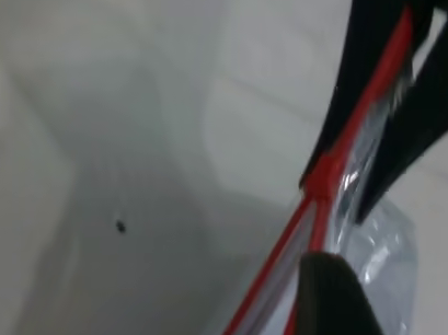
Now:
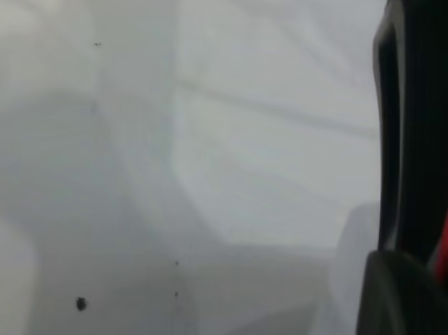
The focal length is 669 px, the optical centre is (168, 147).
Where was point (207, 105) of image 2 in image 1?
[248, 94]
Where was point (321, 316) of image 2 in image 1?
hidden
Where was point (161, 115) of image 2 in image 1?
[208, 94]
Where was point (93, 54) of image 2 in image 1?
[157, 33]
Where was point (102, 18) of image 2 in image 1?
[168, 5]
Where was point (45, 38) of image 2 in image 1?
[120, 13]
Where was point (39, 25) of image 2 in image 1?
[117, 2]
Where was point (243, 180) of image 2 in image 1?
[273, 162]
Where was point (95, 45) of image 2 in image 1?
[160, 26]
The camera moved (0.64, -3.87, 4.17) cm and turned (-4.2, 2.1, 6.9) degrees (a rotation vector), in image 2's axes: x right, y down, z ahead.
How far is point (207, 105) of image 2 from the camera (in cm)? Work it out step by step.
Match in image 1: (248, 94)
Lens distortion: small
With the camera's turn undone = (248, 94) rotated by (4.2, -2.1, -6.9) degrees = (214, 37)
Shift in y = 37 - 105 = -68 px
Pixels from centre = 37 - 147 = -110 px
Depth = (focal length × move down - pixels from centre × move ahead) / shift = (669 × (-3.87) - (-110) × 4.17) / (-68) = (-2589.03 - (-458.7)) / (-68) = -2130.33 / (-68) = 31.3 cm
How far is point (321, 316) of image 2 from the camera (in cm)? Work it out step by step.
Match in image 1: hidden, so can't triangulate
Depth by eye ≈ 31.4 cm
